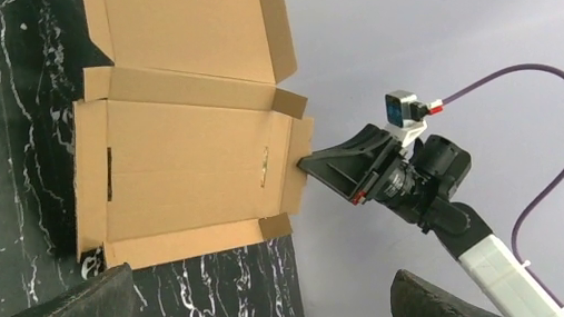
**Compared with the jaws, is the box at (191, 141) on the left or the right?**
Left!

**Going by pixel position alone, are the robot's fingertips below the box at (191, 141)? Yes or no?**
Yes

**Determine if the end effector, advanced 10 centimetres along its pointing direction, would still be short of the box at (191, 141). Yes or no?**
yes

